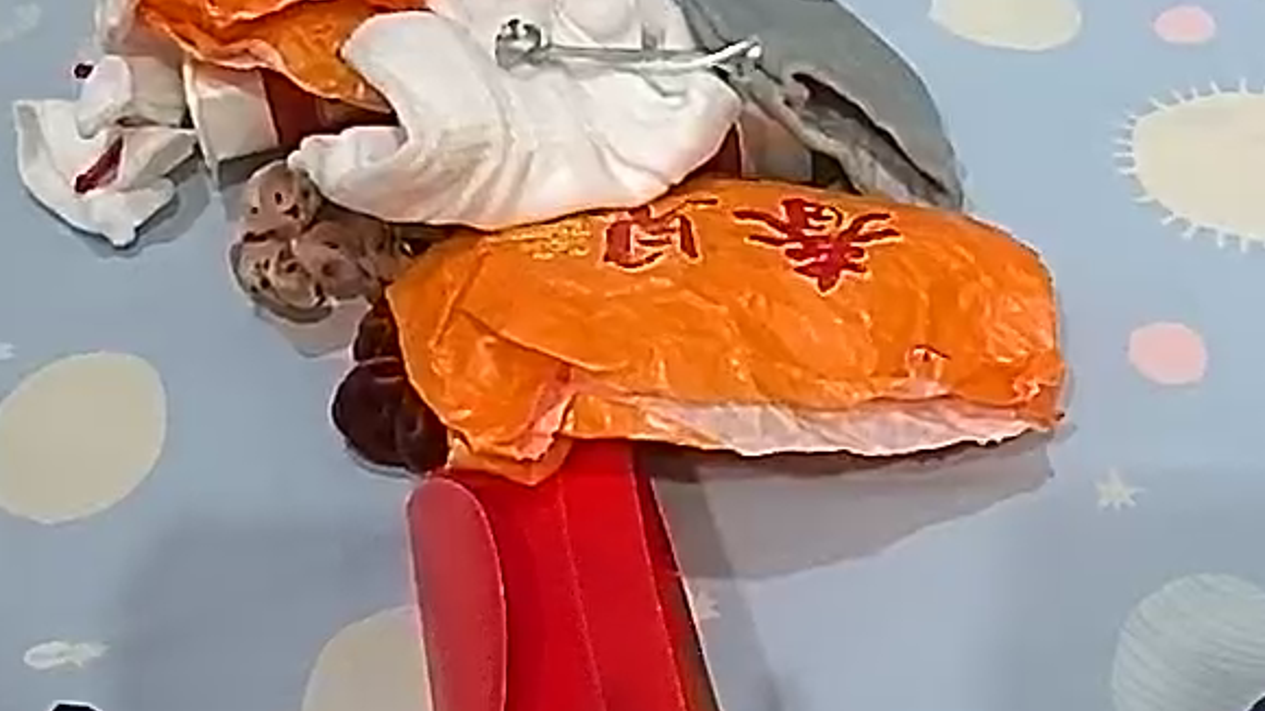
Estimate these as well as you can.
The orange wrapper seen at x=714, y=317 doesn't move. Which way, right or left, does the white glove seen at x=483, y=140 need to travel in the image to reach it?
Right.
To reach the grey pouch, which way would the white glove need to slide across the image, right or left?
Right.
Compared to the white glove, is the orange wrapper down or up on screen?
Down.
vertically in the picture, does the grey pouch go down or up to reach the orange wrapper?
Down.
